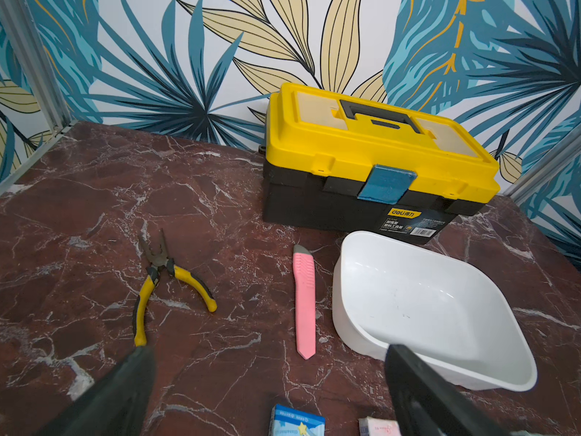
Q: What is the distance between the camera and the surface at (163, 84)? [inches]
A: 19.1 inches
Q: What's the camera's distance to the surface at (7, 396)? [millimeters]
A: 211 millimeters
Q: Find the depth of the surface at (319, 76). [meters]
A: 0.513 meters
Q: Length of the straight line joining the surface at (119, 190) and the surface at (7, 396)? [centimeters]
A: 27.9 centimeters
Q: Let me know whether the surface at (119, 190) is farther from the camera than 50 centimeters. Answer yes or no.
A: no
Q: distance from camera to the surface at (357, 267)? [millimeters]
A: 423 millimeters
